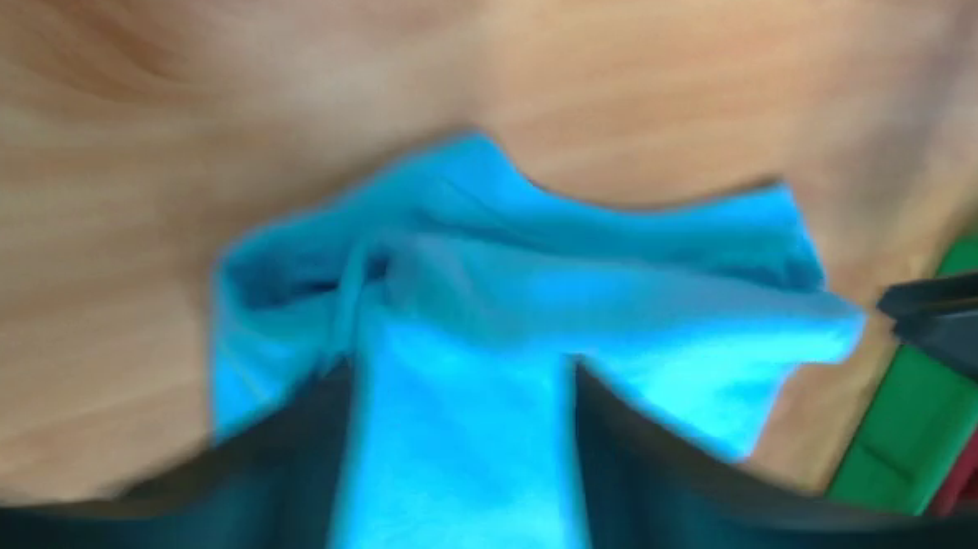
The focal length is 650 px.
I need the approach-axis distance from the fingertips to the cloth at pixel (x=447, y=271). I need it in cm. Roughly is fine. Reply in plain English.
The axial distance from the jaws to the cloth at pixel (x=447, y=271) is 2 cm.
